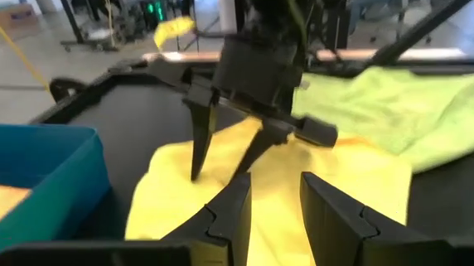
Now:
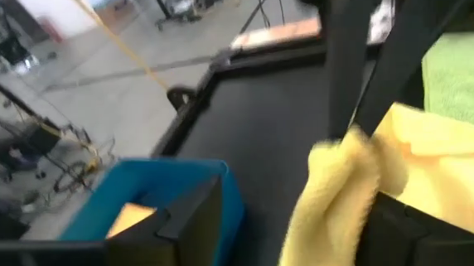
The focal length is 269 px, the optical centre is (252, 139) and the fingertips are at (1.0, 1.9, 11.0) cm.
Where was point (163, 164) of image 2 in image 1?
[23, 128]
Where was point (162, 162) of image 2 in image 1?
[22, 127]
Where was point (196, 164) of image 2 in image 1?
[62, 131]
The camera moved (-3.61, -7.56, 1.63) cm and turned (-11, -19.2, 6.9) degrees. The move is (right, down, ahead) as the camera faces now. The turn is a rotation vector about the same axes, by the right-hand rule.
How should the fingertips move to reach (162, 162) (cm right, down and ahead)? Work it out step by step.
In image 1: (22, 127)
Lens distortion: small
With the camera's turn undone = (22, 127) rotated by (11, 19.2, -6.9) degrees = (142, 100)
Shift in y = 100 - 162 = -62 px
Pixels from centre = 100 - 139 = -39 px
Depth = (focal length × move down - pixels from centre × move ahead) / shift = (269 × (-7.56) - (-39) × 1.63) / (-62) = (-2033.64 - (-63.57)) / (-62) = -1970.07 / (-62) = 31.8 cm
Right of the camera = (x - centre x) × depth / focal length = (162 - 252) × 31.8 / 269 = -10.6 cm
Down from the camera = (y - centre y) × depth / focal length = (162 - 139) × 31.8 / 269 = 2.7 cm
From the fingertips = (right, down, depth) - fingertips = (-10.6, 2.7, 31.8) - (1.0, 1.9, 11.0) = (-11.6, 0.8, 20.8) cm
Is that point where the fingertips would close? no
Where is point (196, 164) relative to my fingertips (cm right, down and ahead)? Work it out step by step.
In image 1: (62, 131)
Lens distortion: small
With the camera's turn undone = (62, 131) rotated by (11, 19.2, -6.9) degrees = (170, 98)
Shift in y = 98 - 164 = -66 px
Pixels from centre = 98 - 139 = -41 px
Depth = (focal length × move down - pixels from centre × move ahead) / shift = (269 × (-7.56) - (-41) × 1.63) / (-66) = (-2033.64 - (-66.83)) / (-66) = -1966.81 / (-66) = 29.8 cm
Right of the camera = (x - centre x) × depth / focal length = (196 - 252) × 29.8 / 269 = -6.2 cm
Down from the camera = (y - centre y) × depth / focal length = (164 - 139) × 29.8 / 269 = 2.8 cm
From the fingertips = (right, down, depth) - fingertips = (-6.2, 2.8, 29.8) - (1.0, 1.9, 11.0) = (-7.2, 0.9, 18.8) cm
Is that point where the fingertips would close? no
